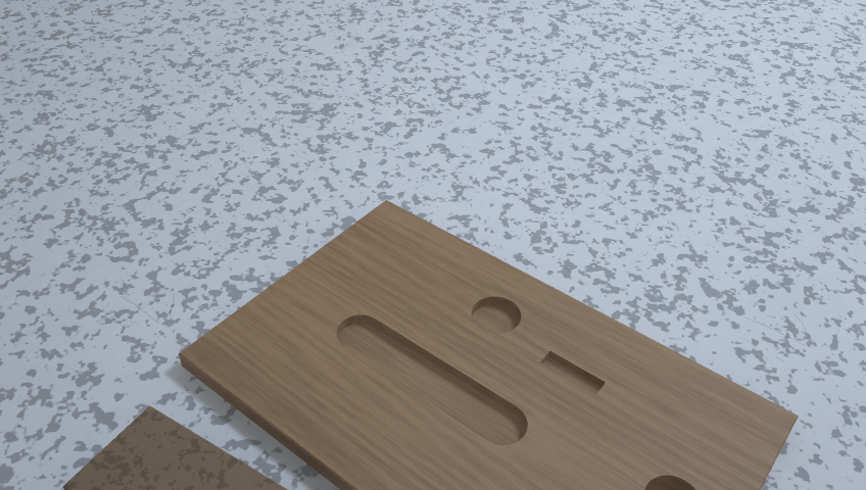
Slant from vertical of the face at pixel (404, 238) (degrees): 90 deg
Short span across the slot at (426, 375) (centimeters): 2 centimetres
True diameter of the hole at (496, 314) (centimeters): 2 centimetres
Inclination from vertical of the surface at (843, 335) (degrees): 90 deg
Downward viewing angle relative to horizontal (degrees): 42 deg
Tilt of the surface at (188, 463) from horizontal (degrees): 0 deg
